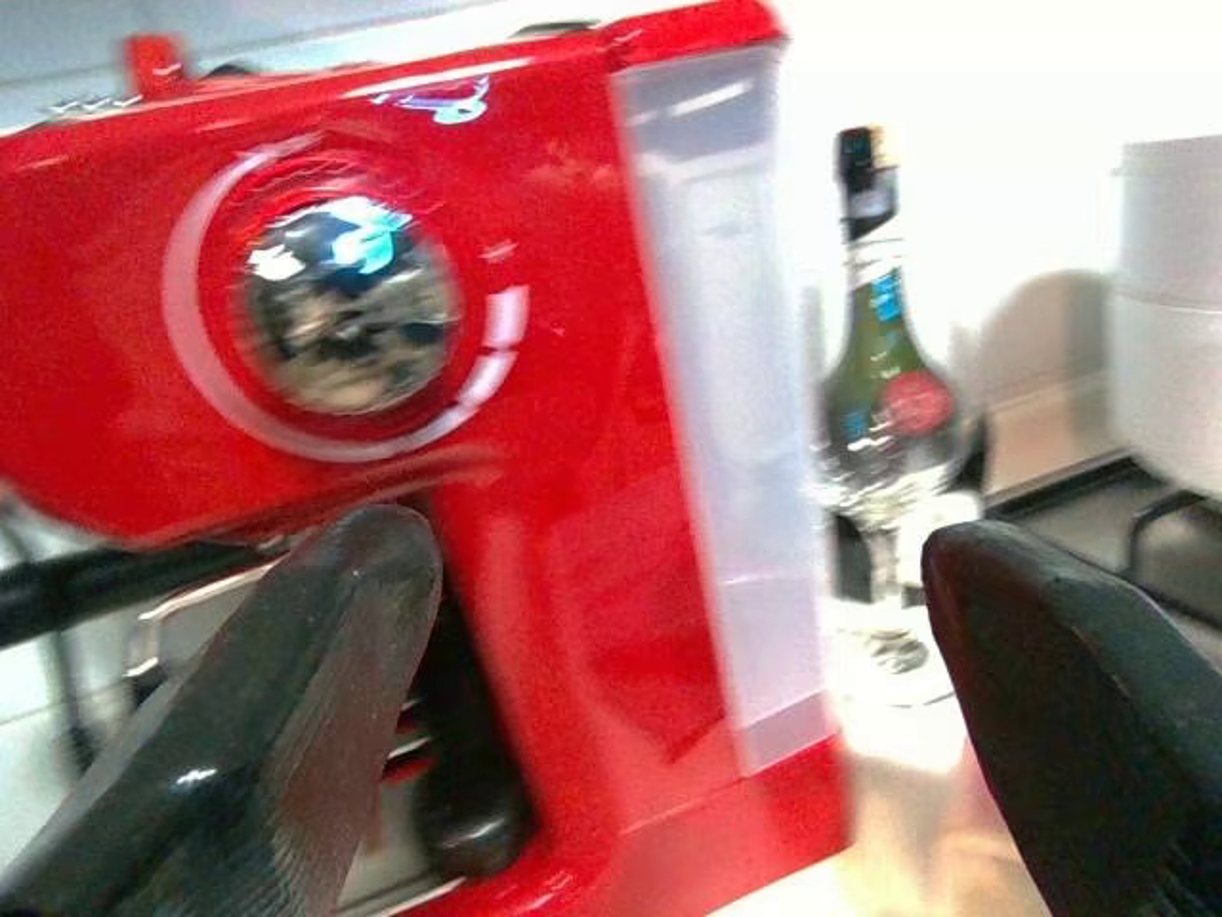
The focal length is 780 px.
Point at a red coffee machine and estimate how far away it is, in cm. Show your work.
Pixel: (468, 287)
Endpoints: (29, 502), (804, 451)
Span in pixels = √((804 − 29)² + (502 − 451)²) = 777 px
Physical span ≈ 19.6 cm
Distance from the camera = focal length × physical span ÷ span in pixels = 780 × 19.6 ÷ 777 = 19.7 cm
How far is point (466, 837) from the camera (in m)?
0.262
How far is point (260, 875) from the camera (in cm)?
5.9
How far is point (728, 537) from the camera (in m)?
0.228
